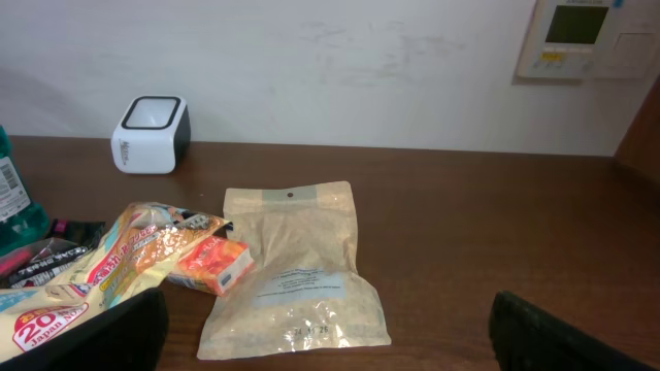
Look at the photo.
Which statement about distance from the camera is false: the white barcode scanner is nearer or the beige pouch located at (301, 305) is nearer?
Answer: the white barcode scanner is nearer
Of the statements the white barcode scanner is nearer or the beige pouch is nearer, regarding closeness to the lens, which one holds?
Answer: the beige pouch is nearer
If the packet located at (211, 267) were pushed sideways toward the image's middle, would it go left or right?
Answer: right
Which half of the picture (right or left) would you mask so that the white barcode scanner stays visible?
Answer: right
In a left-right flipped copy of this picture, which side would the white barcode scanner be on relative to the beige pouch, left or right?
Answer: right
